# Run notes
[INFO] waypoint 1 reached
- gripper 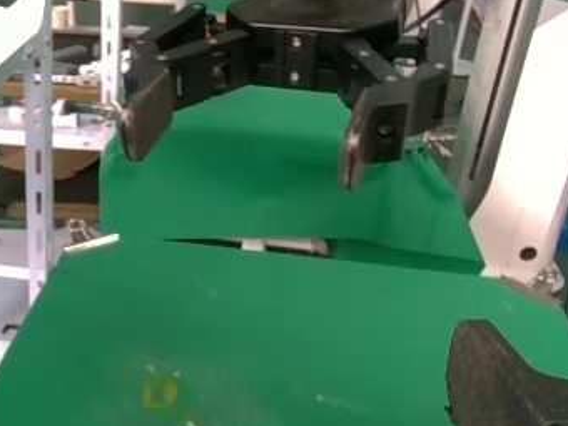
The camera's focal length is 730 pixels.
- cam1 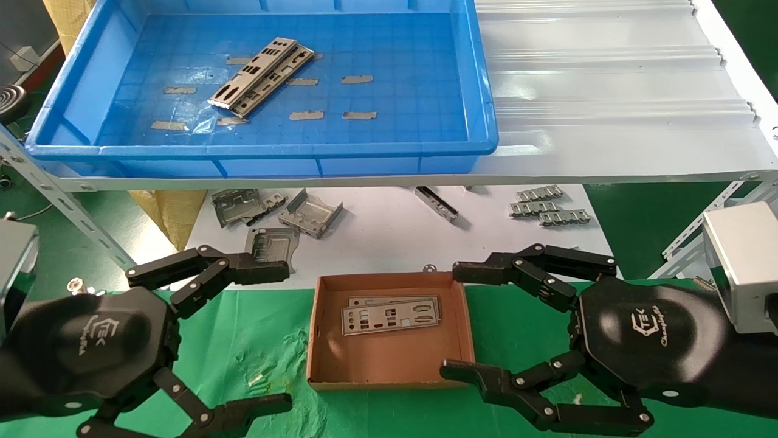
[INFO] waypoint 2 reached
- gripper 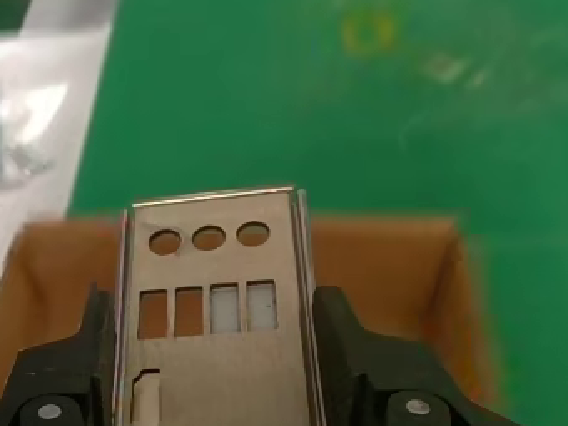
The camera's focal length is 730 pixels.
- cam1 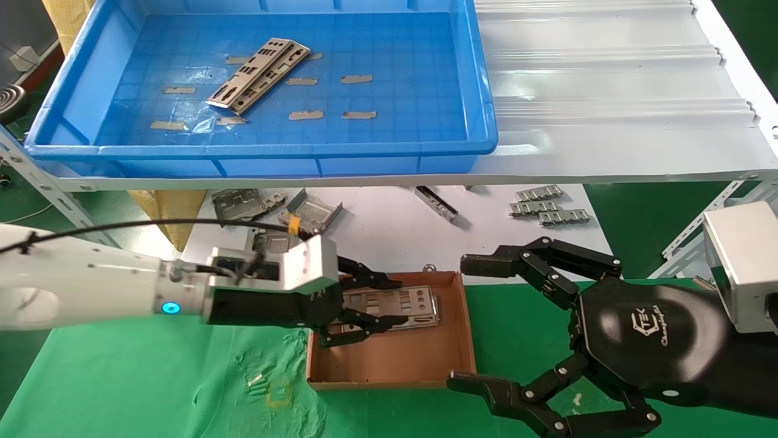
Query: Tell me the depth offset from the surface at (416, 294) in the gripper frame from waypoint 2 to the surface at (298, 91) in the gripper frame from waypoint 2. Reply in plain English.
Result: 12 centimetres farther.
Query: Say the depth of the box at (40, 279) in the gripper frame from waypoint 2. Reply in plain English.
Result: It's about 31 centimetres away.
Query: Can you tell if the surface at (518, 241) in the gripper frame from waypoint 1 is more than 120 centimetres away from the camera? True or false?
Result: True
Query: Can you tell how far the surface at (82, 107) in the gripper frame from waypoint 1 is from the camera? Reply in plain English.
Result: Close to 162 centimetres.
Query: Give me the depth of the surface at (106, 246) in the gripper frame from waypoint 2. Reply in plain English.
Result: It's 30 centimetres away.
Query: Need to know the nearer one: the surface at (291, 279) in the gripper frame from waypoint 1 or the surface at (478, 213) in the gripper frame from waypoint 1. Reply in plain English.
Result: Should be the surface at (291, 279) in the gripper frame from waypoint 1.
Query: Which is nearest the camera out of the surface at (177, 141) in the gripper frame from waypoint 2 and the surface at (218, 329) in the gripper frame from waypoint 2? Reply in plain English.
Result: Should be the surface at (218, 329) in the gripper frame from waypoint 2.
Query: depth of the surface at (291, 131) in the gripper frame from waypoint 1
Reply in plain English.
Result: Roughly 134 centimetres from the viewpoint.
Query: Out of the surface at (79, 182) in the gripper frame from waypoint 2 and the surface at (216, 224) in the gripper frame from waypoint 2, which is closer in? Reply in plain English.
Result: I'd say the surface at (216, 224) in the gripper frame from waypoint 2.
